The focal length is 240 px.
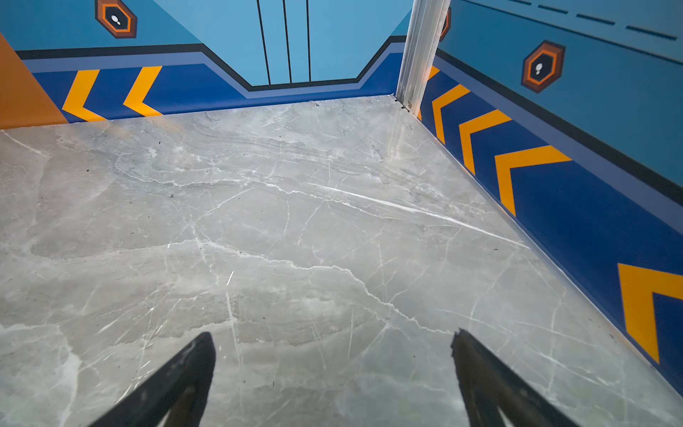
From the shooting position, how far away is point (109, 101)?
0.377 m

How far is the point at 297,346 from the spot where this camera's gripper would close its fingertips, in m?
0.087

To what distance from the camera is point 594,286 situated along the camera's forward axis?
9.53 inches

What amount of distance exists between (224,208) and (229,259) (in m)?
0.061

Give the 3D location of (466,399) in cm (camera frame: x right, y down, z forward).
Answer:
(4.8, 6.5, 8.5)

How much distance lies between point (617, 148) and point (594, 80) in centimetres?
6.1

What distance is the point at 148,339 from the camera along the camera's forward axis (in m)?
0.166

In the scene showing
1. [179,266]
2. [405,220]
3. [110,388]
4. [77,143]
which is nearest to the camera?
[110,388]

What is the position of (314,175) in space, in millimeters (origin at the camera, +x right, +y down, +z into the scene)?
(-23, -34, 288)

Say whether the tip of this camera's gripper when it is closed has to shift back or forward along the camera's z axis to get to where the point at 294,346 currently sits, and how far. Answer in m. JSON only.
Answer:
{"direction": "forward", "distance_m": 0.072}

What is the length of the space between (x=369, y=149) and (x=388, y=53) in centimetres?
22.5

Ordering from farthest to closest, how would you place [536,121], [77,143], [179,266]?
[77,143] → [536,121] → [179,266]

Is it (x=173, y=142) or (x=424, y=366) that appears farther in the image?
(x=173, y=142)

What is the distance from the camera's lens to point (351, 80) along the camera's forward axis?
1.487 ft

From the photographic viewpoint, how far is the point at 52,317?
17.4 centimetres

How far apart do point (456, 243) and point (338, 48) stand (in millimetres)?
357

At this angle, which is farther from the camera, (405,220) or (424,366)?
(405,220)

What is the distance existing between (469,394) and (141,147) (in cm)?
40.0

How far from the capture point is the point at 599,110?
21.8cm

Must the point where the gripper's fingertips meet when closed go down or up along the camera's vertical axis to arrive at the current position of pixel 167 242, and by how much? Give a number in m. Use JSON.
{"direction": "up", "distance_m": 0.020}

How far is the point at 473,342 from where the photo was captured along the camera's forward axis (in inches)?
3.24

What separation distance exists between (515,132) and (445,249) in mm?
190

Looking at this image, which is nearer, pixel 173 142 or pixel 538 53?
pixel 538 53

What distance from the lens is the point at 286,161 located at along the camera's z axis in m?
0.305

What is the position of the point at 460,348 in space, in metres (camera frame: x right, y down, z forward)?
(0.047, 0.050, 0.089)

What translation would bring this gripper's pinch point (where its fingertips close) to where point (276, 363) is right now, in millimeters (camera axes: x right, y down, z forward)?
(-37, 48, 65)

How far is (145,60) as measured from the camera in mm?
355
